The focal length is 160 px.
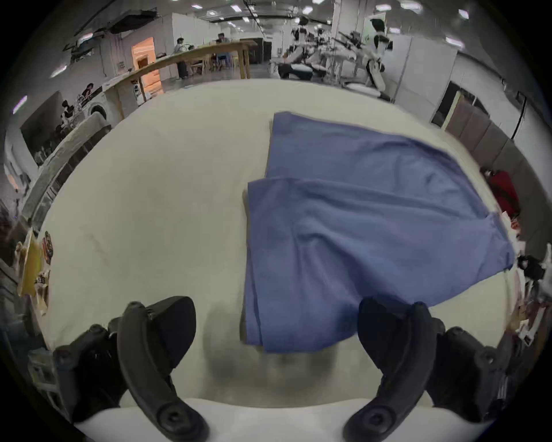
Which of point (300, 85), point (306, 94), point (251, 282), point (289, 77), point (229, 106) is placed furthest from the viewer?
point (289, 77)

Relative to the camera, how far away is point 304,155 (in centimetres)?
22.1

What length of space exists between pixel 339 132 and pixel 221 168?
215 mm

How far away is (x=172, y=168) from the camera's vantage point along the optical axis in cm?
20.6

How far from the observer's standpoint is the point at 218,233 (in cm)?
14.9

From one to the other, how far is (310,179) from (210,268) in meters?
0.150

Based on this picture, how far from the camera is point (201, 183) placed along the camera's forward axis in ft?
0.611

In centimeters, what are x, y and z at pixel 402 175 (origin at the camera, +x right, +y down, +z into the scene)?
(22.1, -8.1, 22.4)

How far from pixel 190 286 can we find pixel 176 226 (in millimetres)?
68

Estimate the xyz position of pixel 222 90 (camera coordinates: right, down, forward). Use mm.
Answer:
(-211, -518, 487)

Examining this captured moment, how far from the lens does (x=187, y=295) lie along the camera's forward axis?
116 mm

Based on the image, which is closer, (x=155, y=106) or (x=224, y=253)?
(x=224, y=253)

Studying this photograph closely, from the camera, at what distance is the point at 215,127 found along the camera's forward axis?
27.8 cm

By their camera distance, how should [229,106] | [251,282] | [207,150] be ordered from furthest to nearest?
[229,106] > [207,150] > [251,282]

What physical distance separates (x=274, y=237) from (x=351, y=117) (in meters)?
0.403

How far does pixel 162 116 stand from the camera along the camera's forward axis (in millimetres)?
361

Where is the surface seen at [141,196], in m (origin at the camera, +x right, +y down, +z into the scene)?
(-0.190, -0.035, 0.177)

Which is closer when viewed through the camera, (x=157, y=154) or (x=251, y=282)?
(x=251, y=282)

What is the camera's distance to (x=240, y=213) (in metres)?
0.162

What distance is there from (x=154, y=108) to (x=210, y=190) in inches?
27.09

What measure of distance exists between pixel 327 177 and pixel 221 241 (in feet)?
0.485

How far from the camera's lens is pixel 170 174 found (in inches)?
7.83

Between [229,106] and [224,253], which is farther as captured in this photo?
[229,106]
